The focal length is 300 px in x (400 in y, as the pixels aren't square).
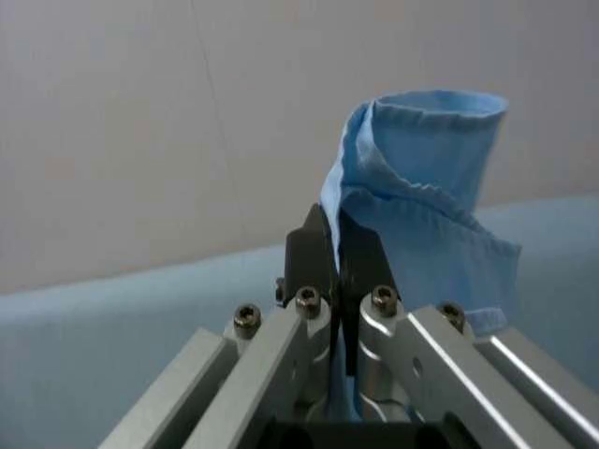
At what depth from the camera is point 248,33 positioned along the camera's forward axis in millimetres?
535

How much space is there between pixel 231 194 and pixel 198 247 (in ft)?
0.447

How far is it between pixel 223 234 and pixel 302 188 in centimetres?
19.9

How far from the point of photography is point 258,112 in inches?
22.22

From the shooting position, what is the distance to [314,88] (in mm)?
519

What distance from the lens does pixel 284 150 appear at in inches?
22.20

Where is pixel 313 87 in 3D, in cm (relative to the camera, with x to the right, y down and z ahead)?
(2.8, -17.8, 51.9)

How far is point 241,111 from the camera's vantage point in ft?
1.888

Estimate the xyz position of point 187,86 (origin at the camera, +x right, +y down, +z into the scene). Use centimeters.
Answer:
(-21.5, -20.7, 60.0)

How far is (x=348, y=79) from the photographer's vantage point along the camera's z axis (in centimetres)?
49.6

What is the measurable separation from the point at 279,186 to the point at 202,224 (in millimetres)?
199

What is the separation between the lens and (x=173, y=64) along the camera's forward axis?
599 millimetres

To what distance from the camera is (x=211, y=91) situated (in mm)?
586

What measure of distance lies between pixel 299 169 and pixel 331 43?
6.62 inches

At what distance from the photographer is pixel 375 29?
46.3 centimetres

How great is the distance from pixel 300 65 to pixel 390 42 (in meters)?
0.147

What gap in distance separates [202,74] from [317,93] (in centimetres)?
23.1

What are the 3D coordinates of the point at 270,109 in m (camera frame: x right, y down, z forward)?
(-0.048, -0.159, 0.556)
